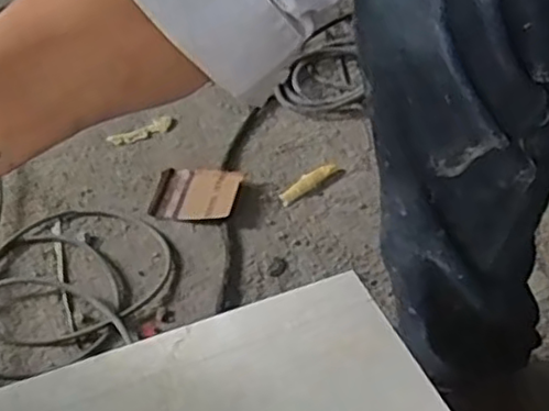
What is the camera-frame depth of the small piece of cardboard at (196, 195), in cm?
94.3
